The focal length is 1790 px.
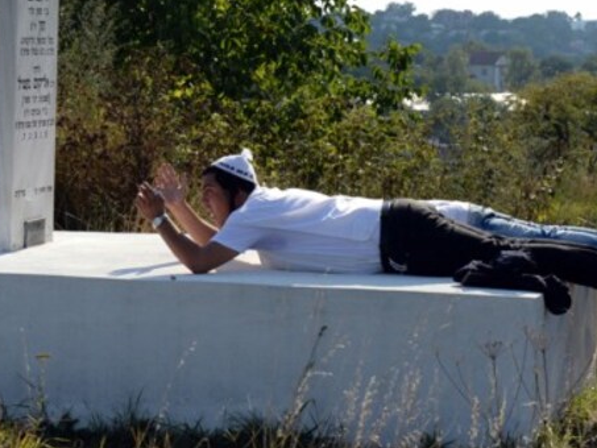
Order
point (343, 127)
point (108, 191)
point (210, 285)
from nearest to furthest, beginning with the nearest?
point (210, 285) < point (108, 191) < point (343, 127)

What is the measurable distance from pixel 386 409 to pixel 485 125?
6033 mm

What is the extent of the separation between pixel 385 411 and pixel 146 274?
1.74 metres

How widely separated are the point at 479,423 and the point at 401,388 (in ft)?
1.12

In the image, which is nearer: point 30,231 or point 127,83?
point 30,231

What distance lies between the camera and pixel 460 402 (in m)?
7.08

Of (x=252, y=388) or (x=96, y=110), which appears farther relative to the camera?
(x=96, y=110)

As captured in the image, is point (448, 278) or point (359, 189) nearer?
point (448, 278)

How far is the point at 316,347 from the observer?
23.6 ft

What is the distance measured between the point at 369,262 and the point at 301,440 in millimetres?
958

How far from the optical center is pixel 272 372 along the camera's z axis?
23.8 feet

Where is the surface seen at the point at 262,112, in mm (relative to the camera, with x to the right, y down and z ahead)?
(-309, -967, 15501)

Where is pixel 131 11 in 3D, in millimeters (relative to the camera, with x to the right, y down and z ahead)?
(-1925, -2449, 20495)

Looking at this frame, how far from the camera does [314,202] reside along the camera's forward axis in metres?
7.67

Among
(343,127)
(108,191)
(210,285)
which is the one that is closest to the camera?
(210,285)

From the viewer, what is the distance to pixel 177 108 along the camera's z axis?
12888 mm

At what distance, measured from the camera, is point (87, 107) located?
12.6 meters

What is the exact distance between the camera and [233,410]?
7311 millimetres

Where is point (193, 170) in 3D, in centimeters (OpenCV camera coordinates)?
(-71, -36, 1203)

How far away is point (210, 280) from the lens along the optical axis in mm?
7322

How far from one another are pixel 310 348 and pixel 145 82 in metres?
6.16

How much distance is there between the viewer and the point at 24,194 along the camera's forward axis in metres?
8.38

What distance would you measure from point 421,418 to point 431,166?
539cm
